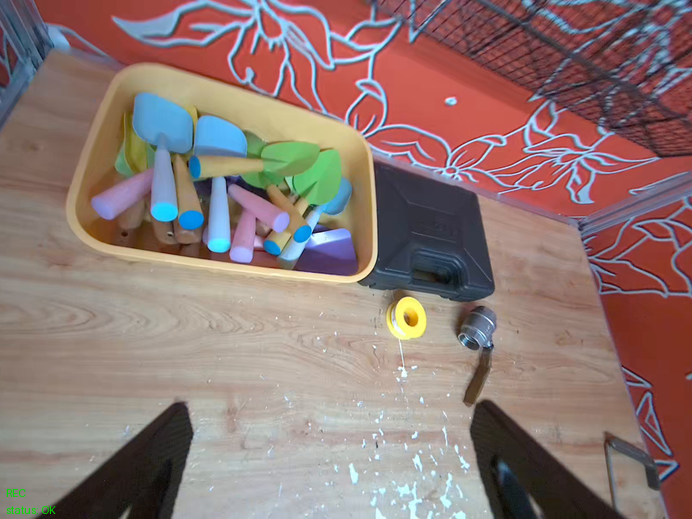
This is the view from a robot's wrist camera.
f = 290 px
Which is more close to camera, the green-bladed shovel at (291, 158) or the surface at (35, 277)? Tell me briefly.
The surface at (35, 277), I think.
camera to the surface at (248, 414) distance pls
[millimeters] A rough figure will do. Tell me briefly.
341 millimeters, roughly.
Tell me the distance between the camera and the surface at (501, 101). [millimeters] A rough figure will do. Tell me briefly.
That's 508 millimeters.
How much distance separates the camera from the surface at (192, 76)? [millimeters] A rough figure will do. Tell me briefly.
Roughly 367 millimeters.
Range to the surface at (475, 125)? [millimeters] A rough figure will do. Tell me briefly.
It's 547 millimeters away.
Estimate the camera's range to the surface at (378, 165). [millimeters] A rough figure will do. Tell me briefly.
470 millimeters or so.
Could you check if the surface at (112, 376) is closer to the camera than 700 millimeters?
Yep
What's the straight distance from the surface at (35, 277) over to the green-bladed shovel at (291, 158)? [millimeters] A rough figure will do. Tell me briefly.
I'd say 343 millimeters.
